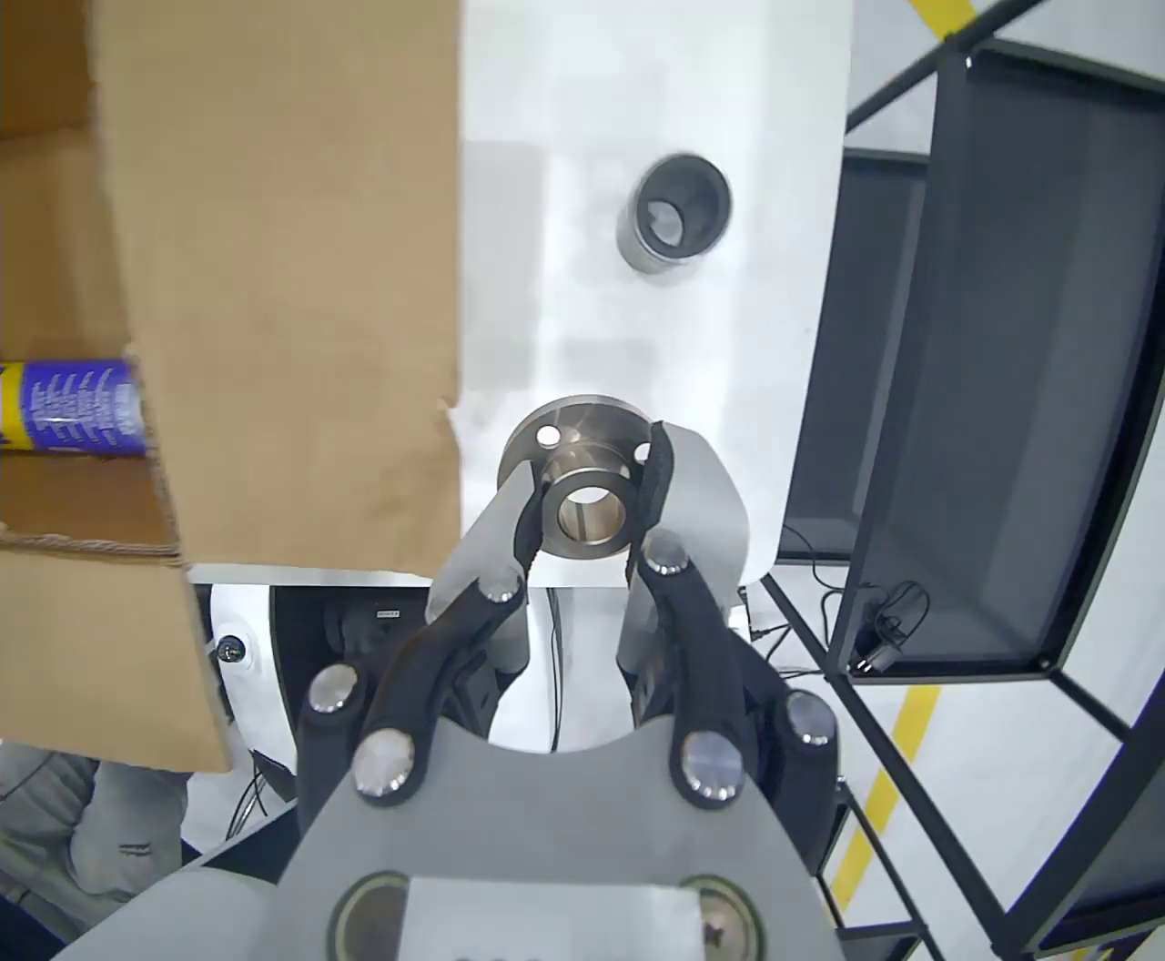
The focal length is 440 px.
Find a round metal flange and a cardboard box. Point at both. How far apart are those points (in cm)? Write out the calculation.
Round metal flange: at (580, 441), depth ≈ 13.2 cm
Cardboard box: at (228, 191), depth ≈ 13.5 cm
Offset across the image ≈ 14.4 cm
Depth offset = 13.5 - 13.2 = 0.3 cm
Distance = √(offset across the image² + depth offset²) = √(14.4² + 0.3²) = 14.4 cm
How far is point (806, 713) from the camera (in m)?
0.066
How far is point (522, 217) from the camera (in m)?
0.277
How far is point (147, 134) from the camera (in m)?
0.128
